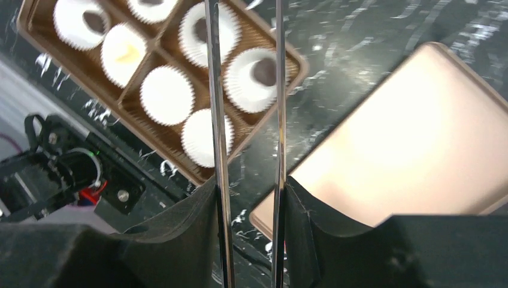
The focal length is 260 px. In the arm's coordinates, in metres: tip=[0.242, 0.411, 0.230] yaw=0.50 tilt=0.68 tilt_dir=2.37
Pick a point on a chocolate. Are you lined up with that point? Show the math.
Chocolate: at (263, 69)
Going straight down, the gripper lands at: (287, 126)
Offset right in the image ≈ -0.028 m
Offset up in the image ≈ 0.072 m
Image right, in the arm's axes = (cos(yaw), sin(yaw)) = (cos(0.50), sin(0.50)) = (0.878, 0.479)
Image up, in the arm's axes = (-sin(yaw), cos(yaw)) = (-0.479, 0.878)
Move = offset right × image right + offset up × image up = -0.028 × (0.878, 0.479) + 0.072 × (-0.479, 0.878) = (-0.059, 0.050) m
New position = tip + move = (0.242, 0.411) + (-0.059, 0.050) = (0.183, 0.461) m
Distance to move = √((-0.059)² + 0.050²) = 0.077 m
Lined up (within 0.02 m)? 0.077 ≥ 0.02, so no
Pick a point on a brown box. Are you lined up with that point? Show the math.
Brown box: at (79, 62)
Going straight down, the gripper lands at: (287, 126)
Offset right in the image ≈ -0.276 m
Offset up in the image ≈ 0.083 m
Image right, in the arm's axes = (cos(yaw), sin(yaw)) = (cos(0.50), sin(0.50)) = (0.878, 0.479)
Image up, in the arm's axes = (-sin(yaw), cos(yaw)) = (-0.479, 0.878)
Move = offset right × image right + offset up × image up = -0.276 × (0.878, 0.479) + 0.083 × (-0.479, 0.878) = (-0.282, -0.059) m
New position = tip + move = (0.242, 0.411) + (-0.282, -0.059) = (-0.040, 0.352) m
Distance to move = √((-0.282)² + (-0.059)²) = 0.288 m
Lined up (within 0.02 m)? 0.288 ≥ 0.02, so no
